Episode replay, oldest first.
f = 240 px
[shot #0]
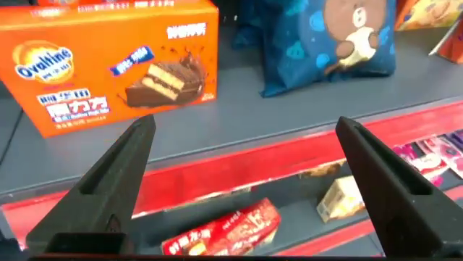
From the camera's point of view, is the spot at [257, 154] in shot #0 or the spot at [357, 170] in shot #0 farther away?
spot at [257, 154] in shot #0
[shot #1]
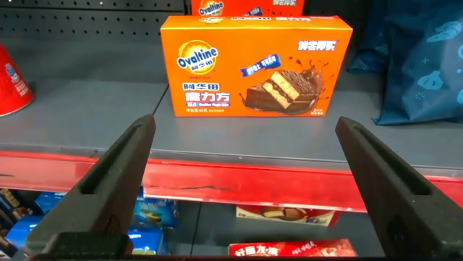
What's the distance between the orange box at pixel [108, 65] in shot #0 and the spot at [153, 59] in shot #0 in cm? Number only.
3.9
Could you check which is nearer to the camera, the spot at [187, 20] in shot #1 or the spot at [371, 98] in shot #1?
spot at [187, 20] in shot #1
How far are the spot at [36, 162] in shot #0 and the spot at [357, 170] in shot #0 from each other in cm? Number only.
24.7
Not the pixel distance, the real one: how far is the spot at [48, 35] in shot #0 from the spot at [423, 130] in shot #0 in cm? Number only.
41.0
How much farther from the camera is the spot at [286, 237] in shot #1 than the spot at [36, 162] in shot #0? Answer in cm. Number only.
38.6
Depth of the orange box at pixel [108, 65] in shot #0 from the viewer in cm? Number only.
20.6
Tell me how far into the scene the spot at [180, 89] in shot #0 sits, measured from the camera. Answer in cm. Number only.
24.9
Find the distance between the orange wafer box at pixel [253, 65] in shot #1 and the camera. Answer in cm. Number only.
24.0
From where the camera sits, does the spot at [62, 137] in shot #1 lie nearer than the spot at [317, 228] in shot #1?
Yes
